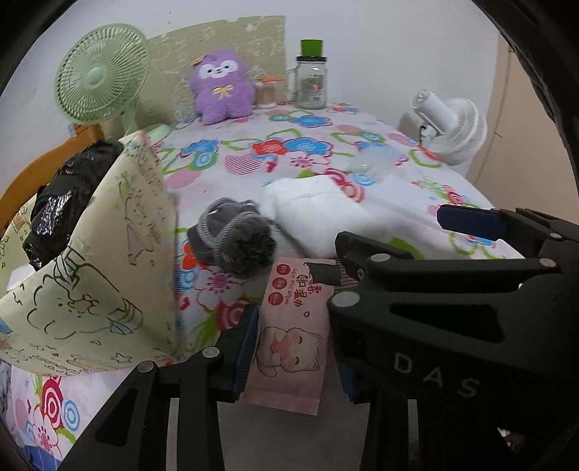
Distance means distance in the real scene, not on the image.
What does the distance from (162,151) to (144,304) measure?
371 millimetres

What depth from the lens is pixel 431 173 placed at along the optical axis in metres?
0.26

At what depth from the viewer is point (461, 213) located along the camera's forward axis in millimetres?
118

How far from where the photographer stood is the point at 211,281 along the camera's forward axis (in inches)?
6.10

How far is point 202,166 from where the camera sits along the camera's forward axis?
0.893ft

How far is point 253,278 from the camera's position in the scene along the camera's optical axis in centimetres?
15.7

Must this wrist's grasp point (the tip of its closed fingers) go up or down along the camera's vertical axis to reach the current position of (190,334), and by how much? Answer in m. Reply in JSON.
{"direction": "down", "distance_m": 0.019}

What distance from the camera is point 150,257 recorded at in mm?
110

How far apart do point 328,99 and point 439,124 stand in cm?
37.5

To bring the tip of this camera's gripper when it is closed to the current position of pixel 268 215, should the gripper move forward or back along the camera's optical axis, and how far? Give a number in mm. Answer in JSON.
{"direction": "forward", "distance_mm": 55}

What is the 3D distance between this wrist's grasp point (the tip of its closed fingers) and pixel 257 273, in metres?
0.04

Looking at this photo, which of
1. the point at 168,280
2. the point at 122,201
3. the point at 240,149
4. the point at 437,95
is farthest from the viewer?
the point at 437,95

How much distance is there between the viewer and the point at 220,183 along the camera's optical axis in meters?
0.24

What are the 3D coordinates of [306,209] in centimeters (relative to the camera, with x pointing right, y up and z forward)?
(1.1, 3.3, 16.7)

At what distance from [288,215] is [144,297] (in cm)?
11.9

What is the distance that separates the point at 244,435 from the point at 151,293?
0.09 meters

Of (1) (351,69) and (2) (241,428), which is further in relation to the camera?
(1) (351,69)

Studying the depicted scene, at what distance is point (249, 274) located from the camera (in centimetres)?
15.9

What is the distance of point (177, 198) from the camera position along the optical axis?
0.23m

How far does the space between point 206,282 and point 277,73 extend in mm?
609

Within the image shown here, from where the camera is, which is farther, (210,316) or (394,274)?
(210,316)

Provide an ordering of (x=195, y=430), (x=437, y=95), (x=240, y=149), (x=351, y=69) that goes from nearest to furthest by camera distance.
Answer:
(x=195, y=430)
(x=240, y=149)
(x=351, y=69)
(x=437, y=95)

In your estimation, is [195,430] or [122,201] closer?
[195,430]

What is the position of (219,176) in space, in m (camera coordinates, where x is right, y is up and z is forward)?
(-0.088, 0.093, 0.250)

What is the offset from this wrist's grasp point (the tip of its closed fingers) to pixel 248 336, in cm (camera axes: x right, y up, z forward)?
(-1.9, -0.2, -3.9)

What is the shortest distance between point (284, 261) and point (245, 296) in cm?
3.6

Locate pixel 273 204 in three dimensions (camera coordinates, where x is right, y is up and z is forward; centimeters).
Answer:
(-1.6, 4.1, 18.4)
